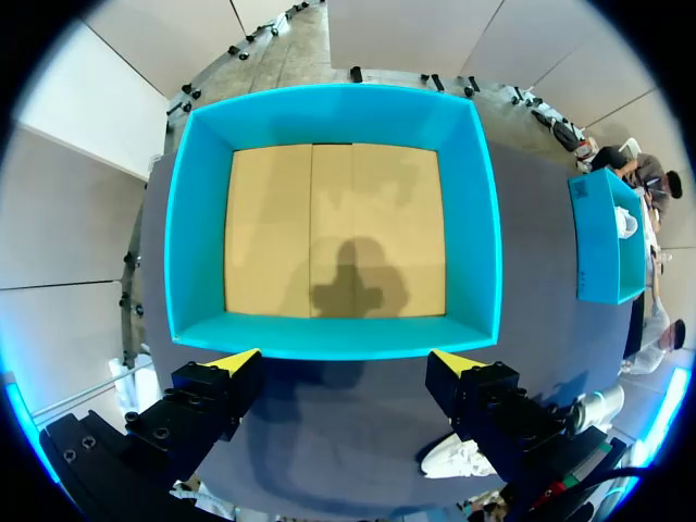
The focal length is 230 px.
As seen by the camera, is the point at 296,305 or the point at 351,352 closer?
the point at 351,352

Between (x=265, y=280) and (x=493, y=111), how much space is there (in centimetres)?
191.3

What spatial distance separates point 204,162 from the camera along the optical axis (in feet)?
0.854

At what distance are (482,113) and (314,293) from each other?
1.753 metres

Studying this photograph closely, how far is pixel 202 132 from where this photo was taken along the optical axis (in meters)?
0.237

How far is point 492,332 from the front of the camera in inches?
8.14

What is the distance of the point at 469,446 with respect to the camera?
0.296 meters

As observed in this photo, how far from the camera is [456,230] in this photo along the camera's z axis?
306 millimetres

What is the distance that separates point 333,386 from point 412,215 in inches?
12.00

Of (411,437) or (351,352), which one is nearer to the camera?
(351,352)

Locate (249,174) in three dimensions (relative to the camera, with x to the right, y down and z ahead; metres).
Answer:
(-0.161, -0.153, 0.338)

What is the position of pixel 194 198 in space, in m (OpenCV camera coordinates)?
(-0.202, -0.090, 0.248)

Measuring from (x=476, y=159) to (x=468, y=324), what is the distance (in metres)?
0.210

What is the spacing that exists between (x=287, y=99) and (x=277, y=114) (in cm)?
3.7

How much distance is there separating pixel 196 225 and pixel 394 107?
303 millimetres

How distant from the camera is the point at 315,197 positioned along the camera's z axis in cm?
34.0

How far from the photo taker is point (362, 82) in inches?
44.07

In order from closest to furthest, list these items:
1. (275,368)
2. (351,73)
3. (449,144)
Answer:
(449,144) < (275,368) < (351,73)

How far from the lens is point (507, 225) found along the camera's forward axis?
0.347 metres

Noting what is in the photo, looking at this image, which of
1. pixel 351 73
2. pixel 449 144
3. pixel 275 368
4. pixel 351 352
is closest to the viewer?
pixel 351 352

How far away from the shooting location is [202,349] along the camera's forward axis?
343 mm

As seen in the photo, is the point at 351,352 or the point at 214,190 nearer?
the point at 351,352

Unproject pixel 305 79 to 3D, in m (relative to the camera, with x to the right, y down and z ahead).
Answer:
(-0.273, -1.234, 1.136)
